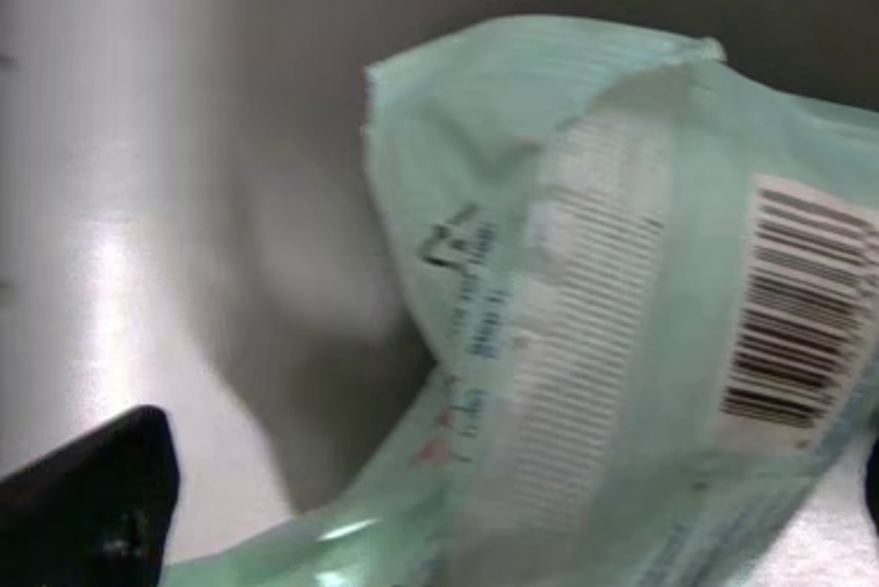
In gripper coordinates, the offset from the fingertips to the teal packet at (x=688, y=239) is 18 mm right, 33 mm up and 4 mm back.
